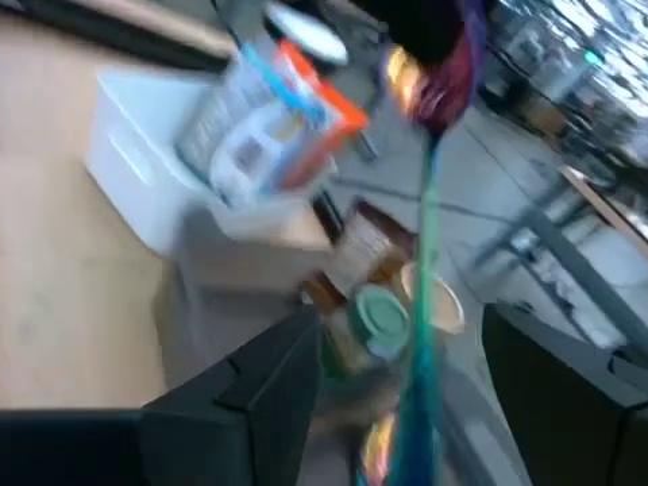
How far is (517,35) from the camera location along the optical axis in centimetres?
450.4

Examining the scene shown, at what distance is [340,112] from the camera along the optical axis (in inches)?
16.67

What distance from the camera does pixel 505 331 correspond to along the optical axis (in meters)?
0.089

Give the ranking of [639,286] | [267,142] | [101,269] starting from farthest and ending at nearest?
1. [639,286]
2. [267,142]
3. [101,269]

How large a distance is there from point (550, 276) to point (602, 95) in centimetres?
250.1

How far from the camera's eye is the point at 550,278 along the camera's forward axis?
8.106 ft

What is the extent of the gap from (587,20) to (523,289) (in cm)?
307.8

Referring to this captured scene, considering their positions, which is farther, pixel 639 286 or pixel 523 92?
pixel 523 92

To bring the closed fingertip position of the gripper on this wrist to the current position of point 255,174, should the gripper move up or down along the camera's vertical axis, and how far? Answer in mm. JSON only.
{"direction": "up", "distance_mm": 81}

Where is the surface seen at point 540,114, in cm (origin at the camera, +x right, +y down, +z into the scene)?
(226.2, -134.5, 435.9)

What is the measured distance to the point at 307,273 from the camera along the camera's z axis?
394mm

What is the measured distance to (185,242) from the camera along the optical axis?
0.912 ft

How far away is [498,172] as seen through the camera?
14.963 ft

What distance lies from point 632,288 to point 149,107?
277.3 centimetres

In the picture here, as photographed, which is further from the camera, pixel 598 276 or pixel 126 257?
pixel 598 276

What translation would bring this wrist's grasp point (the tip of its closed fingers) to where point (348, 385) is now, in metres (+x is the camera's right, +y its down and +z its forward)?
(-0.003, 0.069, 0.161)

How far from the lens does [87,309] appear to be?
29.4 centimetres

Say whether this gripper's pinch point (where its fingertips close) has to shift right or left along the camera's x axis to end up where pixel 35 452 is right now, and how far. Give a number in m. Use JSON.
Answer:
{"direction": "left", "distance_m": 0.043}

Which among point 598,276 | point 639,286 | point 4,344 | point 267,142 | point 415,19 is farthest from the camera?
point 639,286

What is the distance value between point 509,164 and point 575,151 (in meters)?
0.669

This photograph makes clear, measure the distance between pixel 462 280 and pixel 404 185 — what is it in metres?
0.869

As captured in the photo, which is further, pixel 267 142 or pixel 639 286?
pixel 639 286

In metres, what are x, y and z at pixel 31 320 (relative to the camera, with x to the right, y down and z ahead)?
(-0.173, 0.046, 0.271)

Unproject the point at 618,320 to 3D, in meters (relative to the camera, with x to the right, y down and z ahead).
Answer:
(1.423, 0.375, 1.975)

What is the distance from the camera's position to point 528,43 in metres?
4.425

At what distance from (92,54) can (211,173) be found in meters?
0.221

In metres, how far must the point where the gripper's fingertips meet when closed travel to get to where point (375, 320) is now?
0.158
